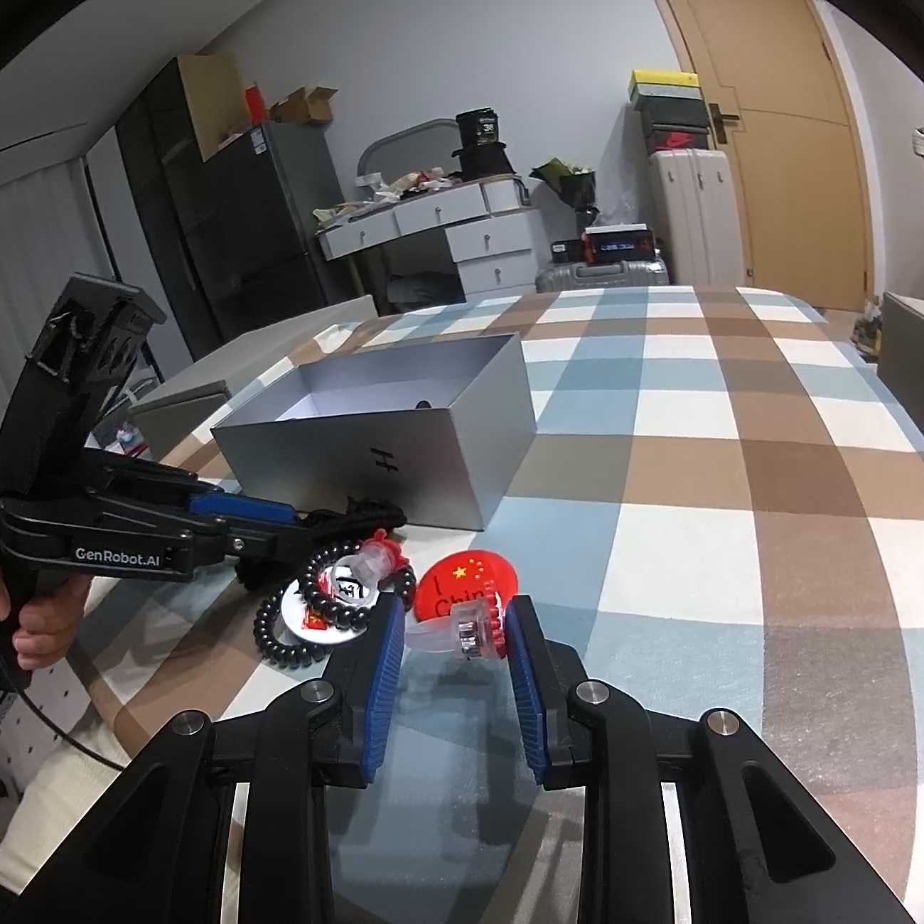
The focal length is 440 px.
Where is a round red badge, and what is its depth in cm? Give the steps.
Position in the image: (458, 578)
Edges: (417, 589), (516, 575)
Size in the image = √((516 - 417)² + (589 - 575)²) = 100 px
True size ≈ 4.1 cm
Distance from the camera = focal length × true size / size in the image = 440 × 4.1 / 100 = 18.0 cm
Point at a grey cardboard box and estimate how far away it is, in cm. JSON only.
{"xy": [339, 428], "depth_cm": 20.0}
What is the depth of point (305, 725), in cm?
6.7
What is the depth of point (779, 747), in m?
0.086
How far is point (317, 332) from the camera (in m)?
0.621
